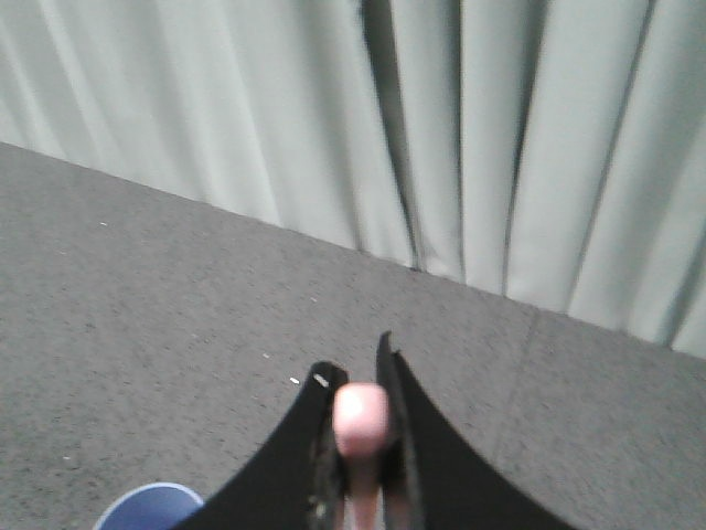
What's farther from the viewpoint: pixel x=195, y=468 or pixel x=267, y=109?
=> pixel x=267, y=109
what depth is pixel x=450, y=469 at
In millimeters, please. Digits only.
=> 73
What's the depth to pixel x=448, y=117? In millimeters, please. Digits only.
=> 536
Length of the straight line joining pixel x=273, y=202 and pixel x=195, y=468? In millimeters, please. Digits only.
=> 356
